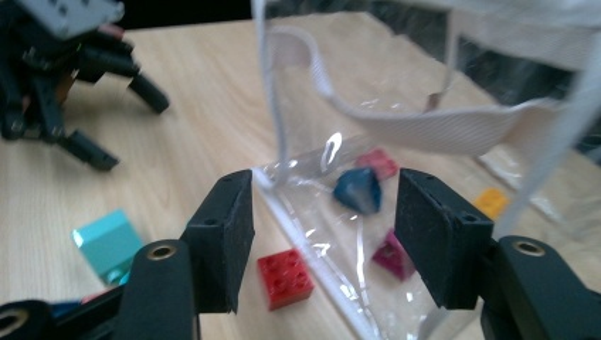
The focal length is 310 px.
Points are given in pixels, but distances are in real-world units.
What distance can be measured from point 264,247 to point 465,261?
186mm

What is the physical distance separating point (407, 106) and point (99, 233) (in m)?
0.361

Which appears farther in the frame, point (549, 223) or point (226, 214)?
point (549, 223)

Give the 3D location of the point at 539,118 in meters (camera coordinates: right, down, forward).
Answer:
(0.084, -0.018, 0.107)

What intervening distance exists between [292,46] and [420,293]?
0.665ft

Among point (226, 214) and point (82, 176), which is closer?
point (226, 214)

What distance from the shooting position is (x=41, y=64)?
0.229 metres

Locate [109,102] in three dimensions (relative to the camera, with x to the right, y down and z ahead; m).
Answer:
(-0.204, -0.073, 0.329)

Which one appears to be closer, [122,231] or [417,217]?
[417,217]

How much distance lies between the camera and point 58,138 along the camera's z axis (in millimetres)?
231

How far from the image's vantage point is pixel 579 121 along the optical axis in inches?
3.65

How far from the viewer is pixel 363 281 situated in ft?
0.766

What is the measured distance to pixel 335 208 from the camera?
0.902 ft

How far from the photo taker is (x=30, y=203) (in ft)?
0.779

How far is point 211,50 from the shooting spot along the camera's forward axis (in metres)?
0.432

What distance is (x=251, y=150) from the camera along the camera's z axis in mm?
310

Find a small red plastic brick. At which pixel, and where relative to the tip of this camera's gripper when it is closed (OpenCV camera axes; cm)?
[284, 278], offset (-1.9, 6.7, 9.7)

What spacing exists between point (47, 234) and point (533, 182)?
292 millimetres
